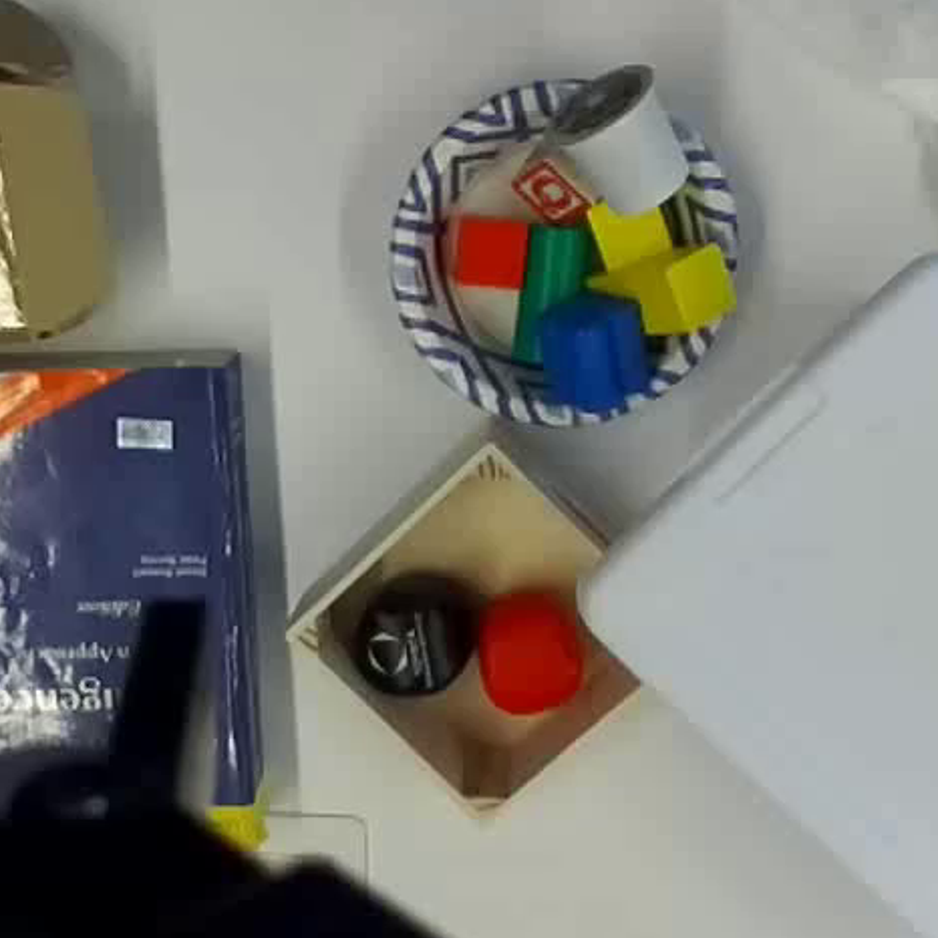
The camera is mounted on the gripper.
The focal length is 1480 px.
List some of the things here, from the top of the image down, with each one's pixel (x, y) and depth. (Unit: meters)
- blue block: [592, 347]; 0.654 m
- patterned bowl: [484, 371]; 0.681 m
- wooden box: [482, 522]; 0.713 m
- black ball: [415, 637]; 0.706 m
- red ball: [530, 647]; 0.700 m

